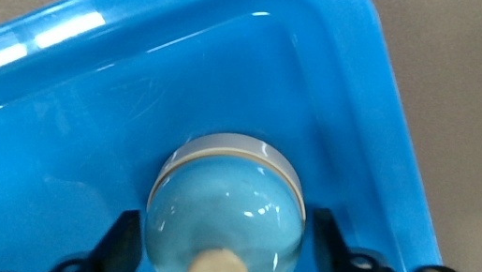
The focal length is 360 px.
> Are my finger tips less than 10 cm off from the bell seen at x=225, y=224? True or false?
true
